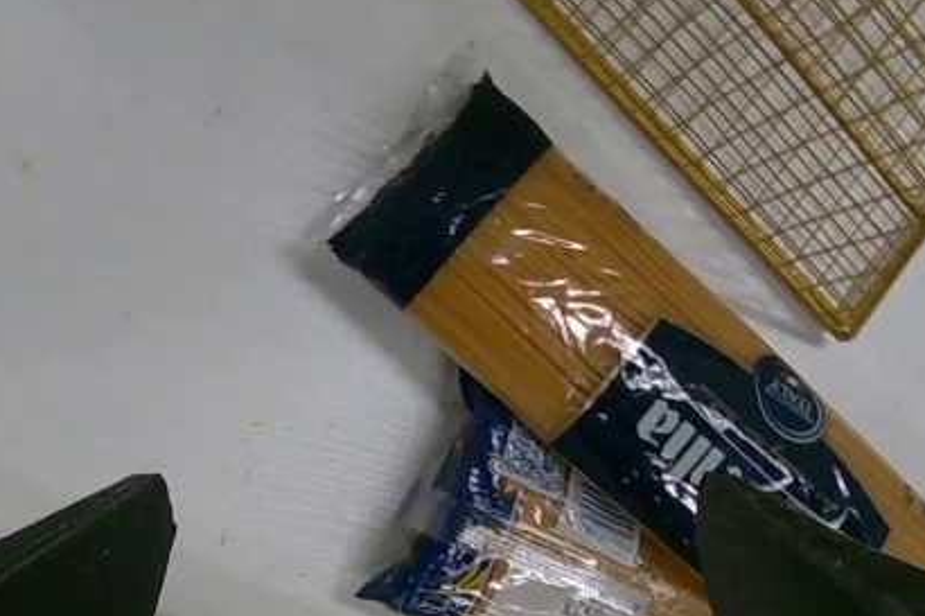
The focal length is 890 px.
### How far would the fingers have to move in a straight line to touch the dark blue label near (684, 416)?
14.2 cm

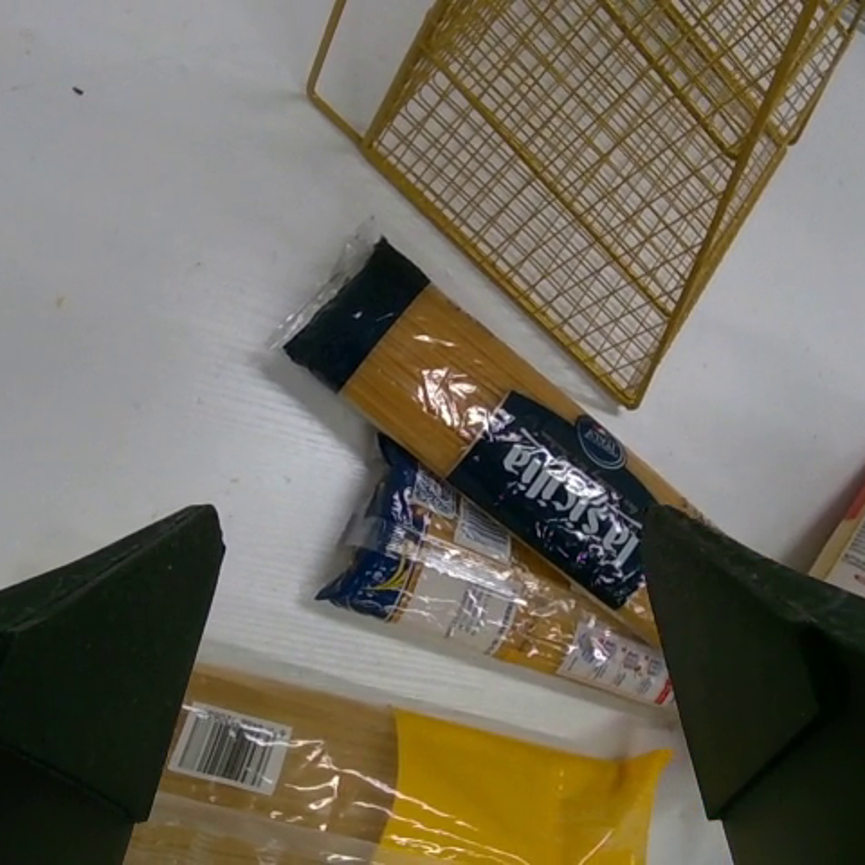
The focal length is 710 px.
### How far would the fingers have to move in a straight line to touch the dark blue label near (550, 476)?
17.8 cm

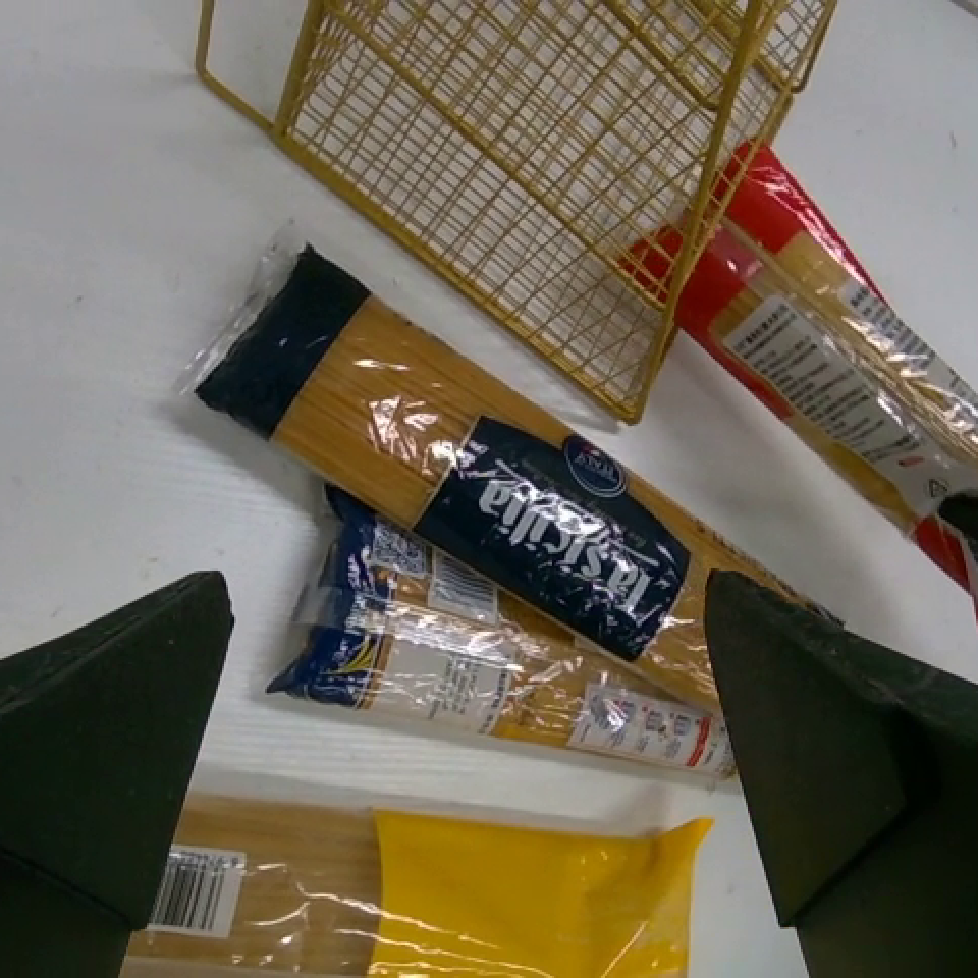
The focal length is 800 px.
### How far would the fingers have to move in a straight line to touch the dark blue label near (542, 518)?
15.5 cm

